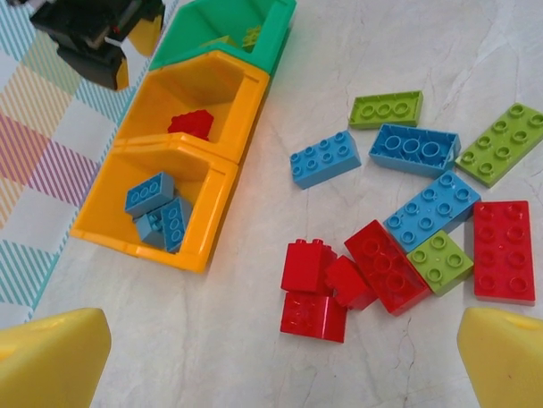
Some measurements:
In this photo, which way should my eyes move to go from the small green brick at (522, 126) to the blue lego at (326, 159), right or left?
Left.

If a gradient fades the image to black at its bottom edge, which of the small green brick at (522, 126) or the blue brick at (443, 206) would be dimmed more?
The blue brick.

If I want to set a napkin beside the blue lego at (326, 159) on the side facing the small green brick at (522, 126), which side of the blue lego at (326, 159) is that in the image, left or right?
Right.

